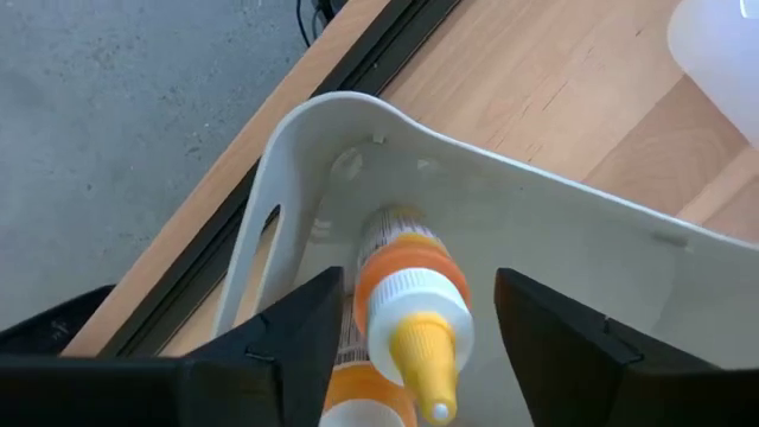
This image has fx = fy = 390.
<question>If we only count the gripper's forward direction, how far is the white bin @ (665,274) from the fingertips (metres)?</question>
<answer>0.070</answer>
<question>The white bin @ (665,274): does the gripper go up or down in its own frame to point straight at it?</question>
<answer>down</answer>
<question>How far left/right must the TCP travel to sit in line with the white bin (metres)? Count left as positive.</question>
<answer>-0.129</answer>
